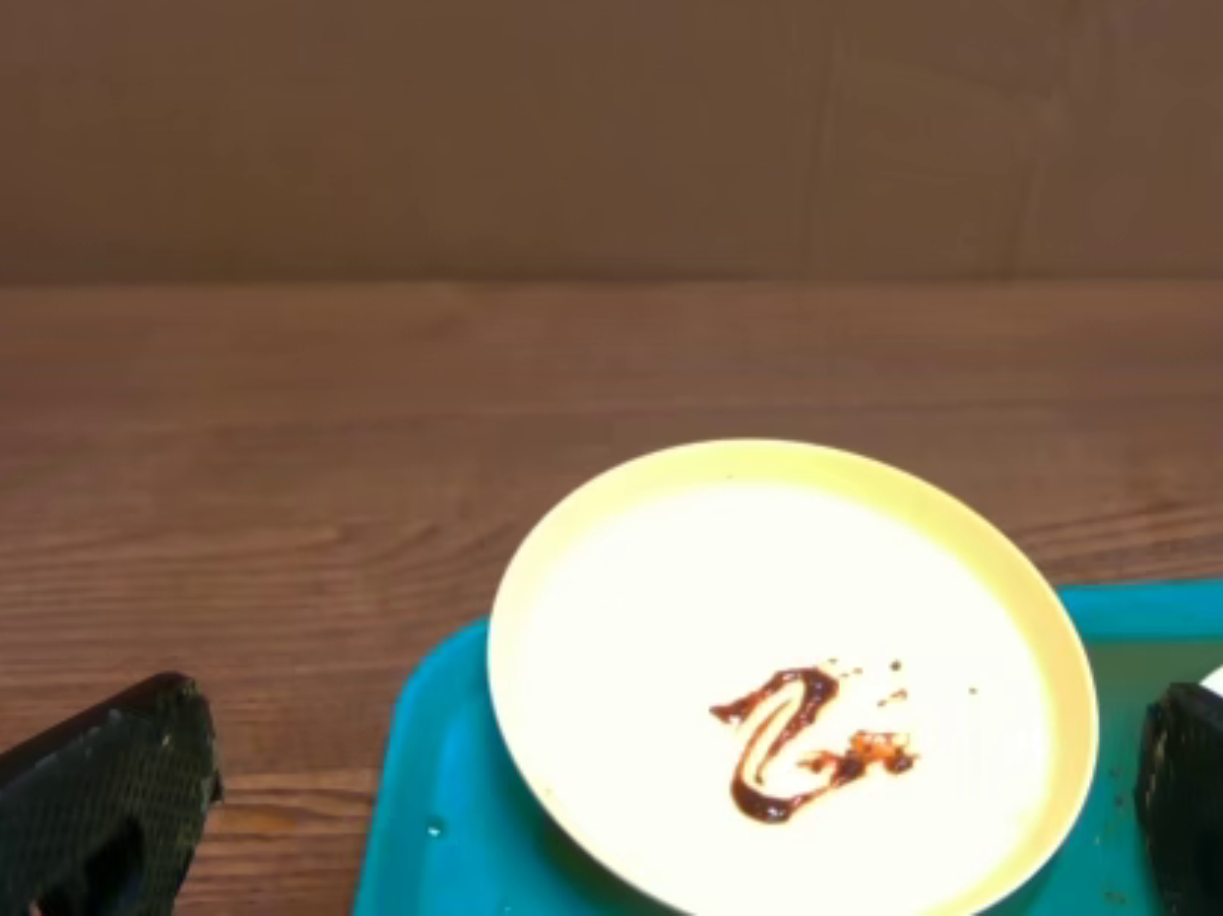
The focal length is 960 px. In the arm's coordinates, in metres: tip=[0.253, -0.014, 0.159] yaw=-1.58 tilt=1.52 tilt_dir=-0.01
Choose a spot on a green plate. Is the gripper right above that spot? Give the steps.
Green plate: pixel (793, 672)
Where the gripper would land: below the image
Offset right in the image ~ 0.045 m
Offset up in the image ~ 0.157 m
Image right, in the arm's axes = (cos(yaw), sin(yaw)) = (cos(-1.58), sin(-1.58)) = (-0.009, -1.000)
Image up, in the arm's axes = (-sin(yaw), cos(yaw)) = (1.000, -0.009)
Move = offset right * image right + offset up * image up = 0.045 * (-0.009, -1.000) + 0.157 * (1.000, -0.009) = (0.157, -0.046) m
New position = tip + move = (0.253, -0.014) + (0.157, -0.046) = (0.410, -0.060) m
Distance to move = sqrt(0.157**2 + (-0.046)**2) = 0.164 m
Lined up (within 0.02 m)? 0.164 >= 0.02, so no
